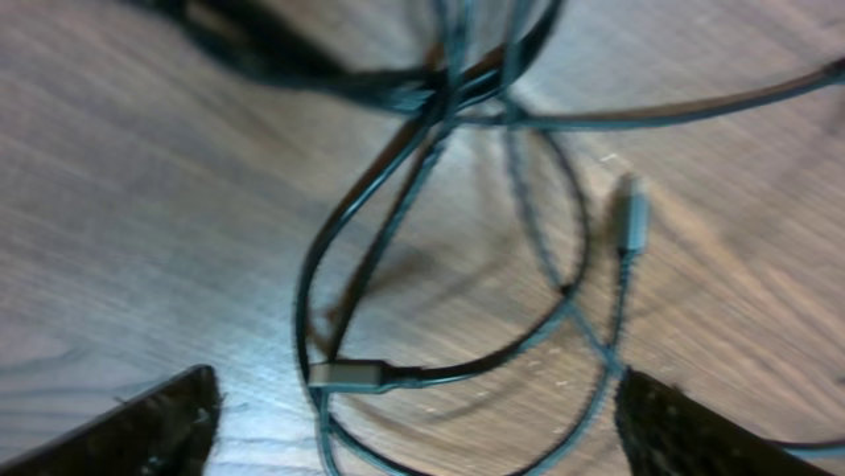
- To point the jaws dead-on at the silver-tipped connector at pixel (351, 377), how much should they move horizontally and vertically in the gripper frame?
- 0.028 m left, then 0.053 m down.
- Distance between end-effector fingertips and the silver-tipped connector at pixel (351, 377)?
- About 0.083 m.
